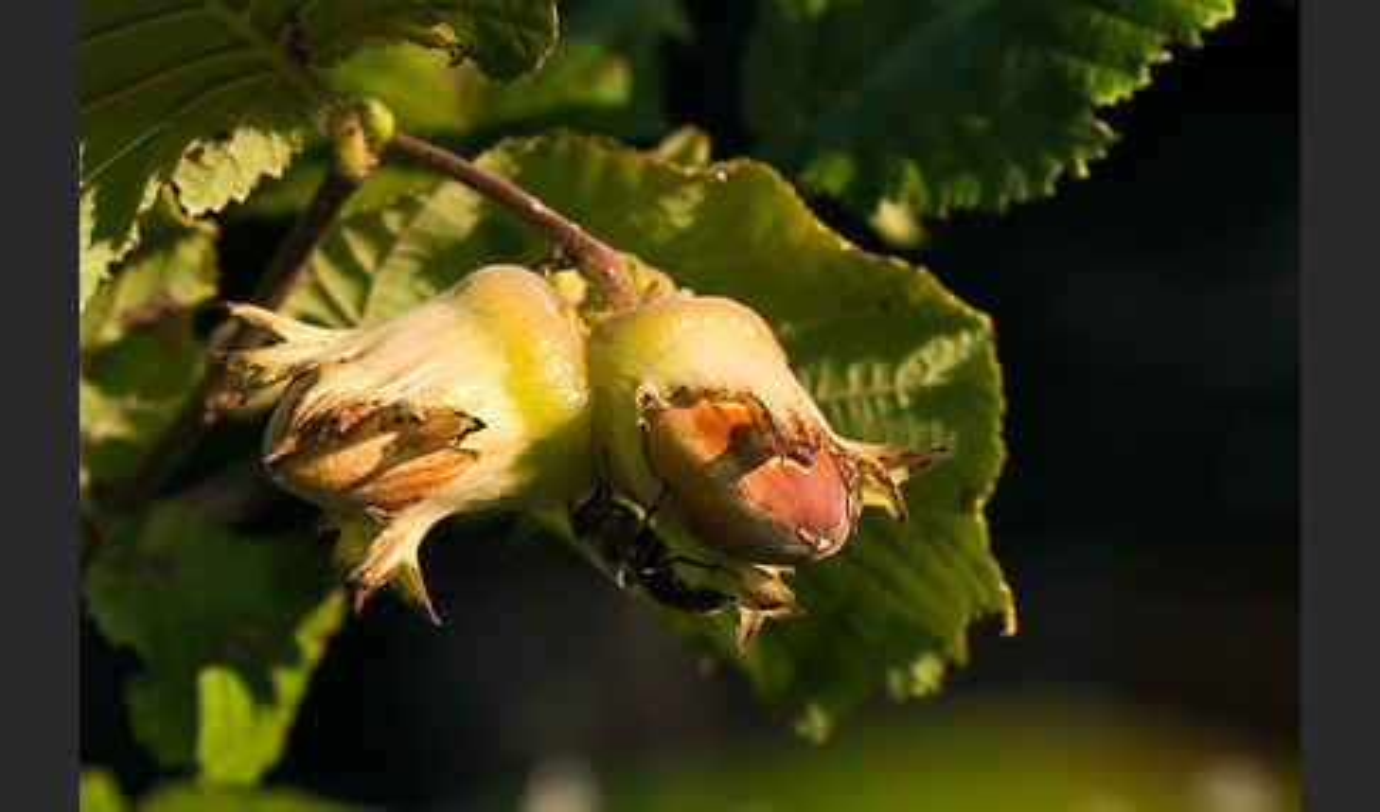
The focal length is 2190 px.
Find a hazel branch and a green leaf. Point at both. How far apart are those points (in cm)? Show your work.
Hazel branch: at (529, 211), depth ≈ 15.2 cm
Green leaf: at (833, 350), depth ≈ 17.1 cm
Difference across the image ≈ 2.4 cm
Depth difference = 17.1 - 15.2 = 1.9 cm
Straight-line distance = √(difference across the image² + depth difference²) = √(2.4² + 1.9²) = 3.1 cm
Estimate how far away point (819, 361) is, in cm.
17.1
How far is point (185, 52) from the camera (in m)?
0.157
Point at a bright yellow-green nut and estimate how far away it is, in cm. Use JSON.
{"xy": [427, 413], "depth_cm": 13.8}
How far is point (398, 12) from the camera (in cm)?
15.6
